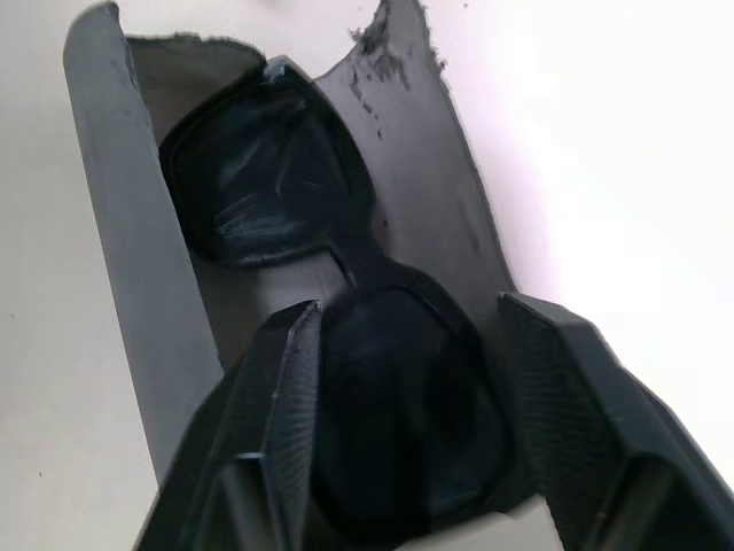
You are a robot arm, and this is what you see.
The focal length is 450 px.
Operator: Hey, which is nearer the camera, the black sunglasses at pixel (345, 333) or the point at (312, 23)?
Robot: the black sunglasses at pixel (345, 333)
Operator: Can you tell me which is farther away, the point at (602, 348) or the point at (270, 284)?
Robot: the point at (270, 284)
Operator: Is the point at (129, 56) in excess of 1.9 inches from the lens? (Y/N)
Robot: Y
